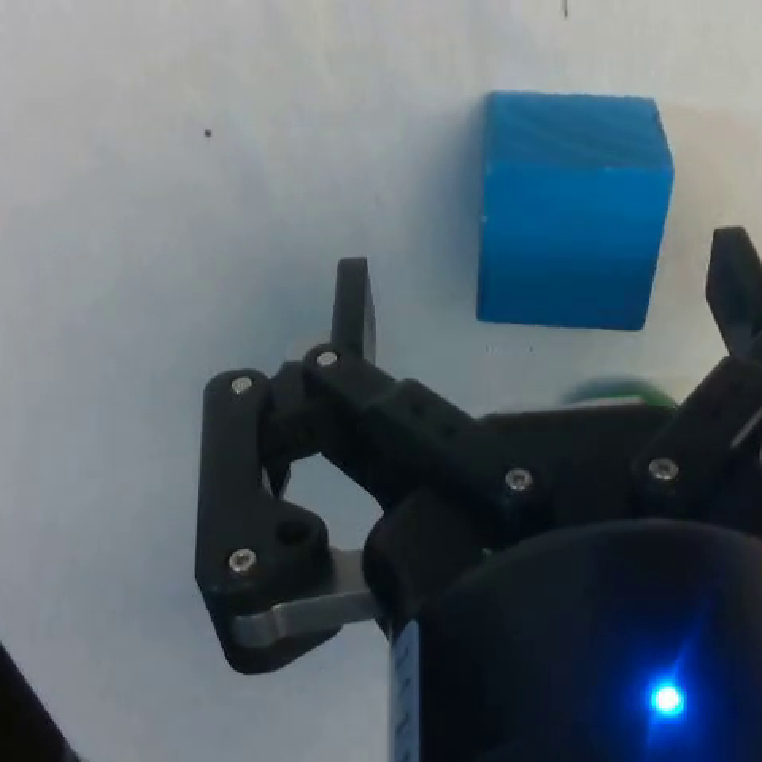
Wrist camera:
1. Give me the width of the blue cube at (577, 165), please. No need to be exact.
~5 centimeters
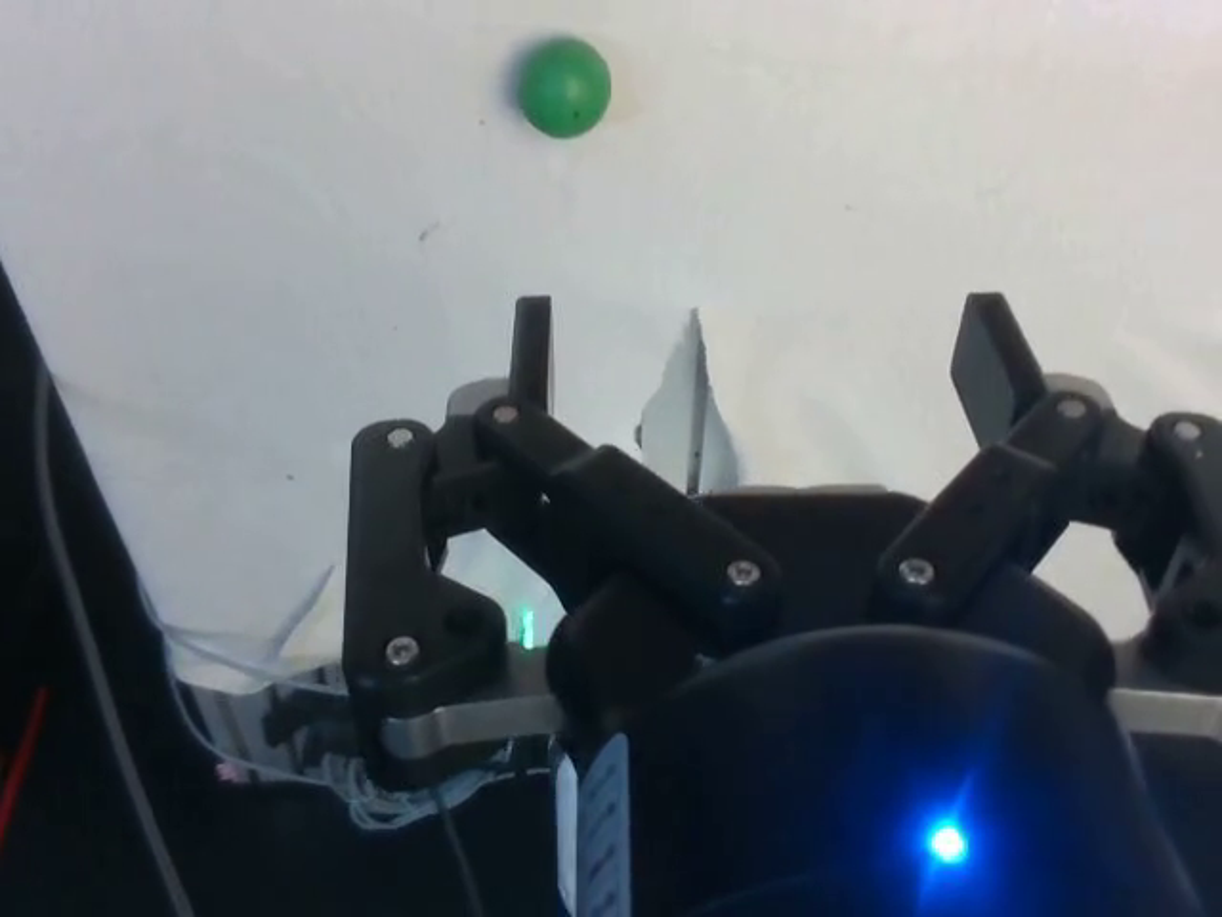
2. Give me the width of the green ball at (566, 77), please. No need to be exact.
~4 centimeters
